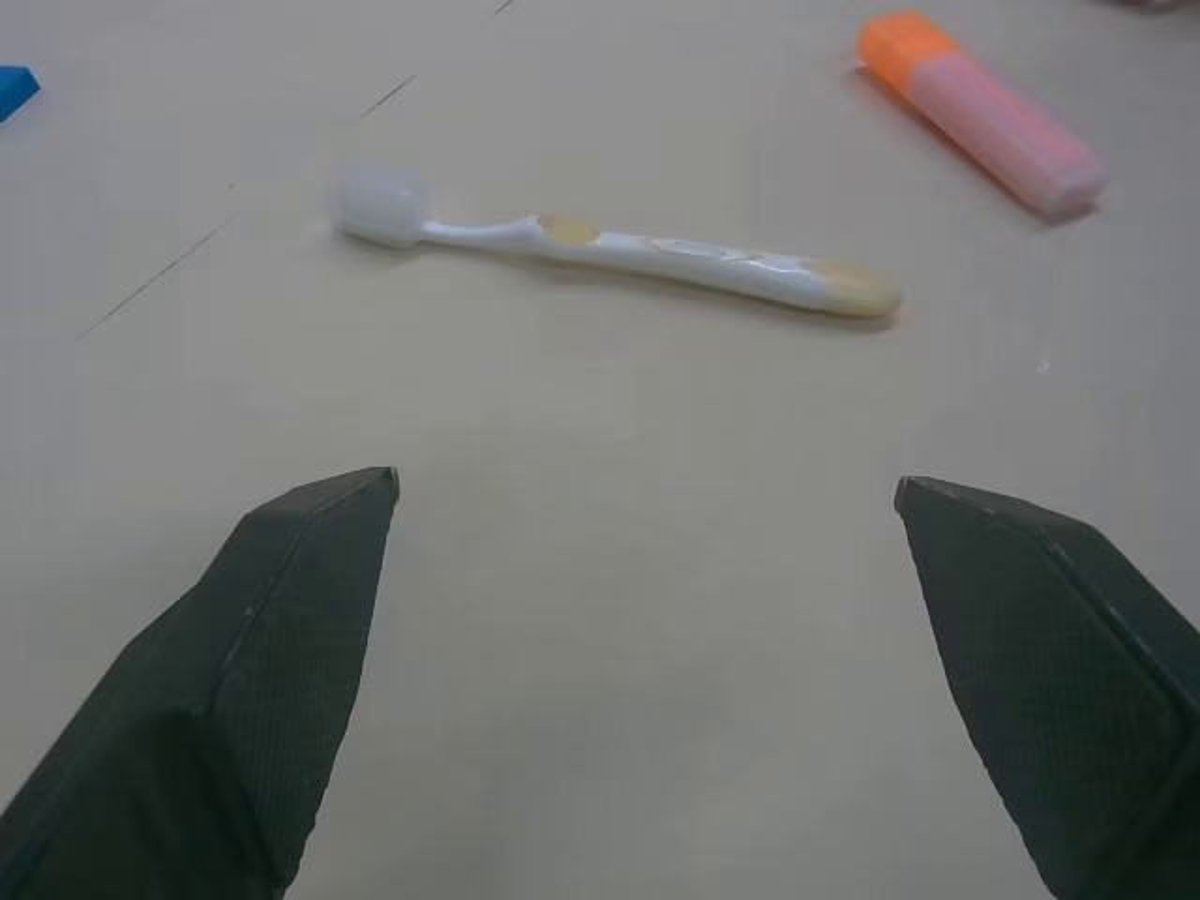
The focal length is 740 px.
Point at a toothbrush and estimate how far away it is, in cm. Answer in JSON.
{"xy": [638, 257], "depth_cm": 24.0}
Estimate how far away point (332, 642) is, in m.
0.076
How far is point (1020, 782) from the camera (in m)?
0.074
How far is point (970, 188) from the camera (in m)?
0.262
